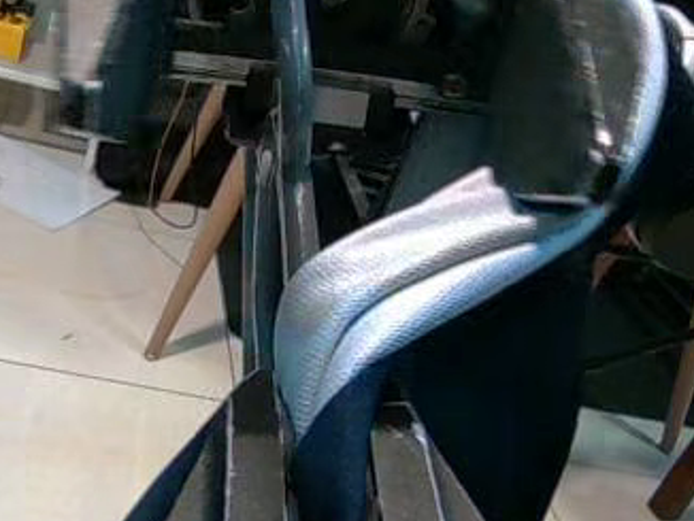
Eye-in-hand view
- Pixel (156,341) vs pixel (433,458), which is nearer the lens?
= pixel (433,458)
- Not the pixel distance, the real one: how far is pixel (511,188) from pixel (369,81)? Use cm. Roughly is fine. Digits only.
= 7
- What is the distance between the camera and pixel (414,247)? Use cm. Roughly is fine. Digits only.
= 9
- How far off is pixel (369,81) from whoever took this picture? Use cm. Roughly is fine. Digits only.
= 16
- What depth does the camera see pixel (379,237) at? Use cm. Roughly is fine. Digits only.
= 9
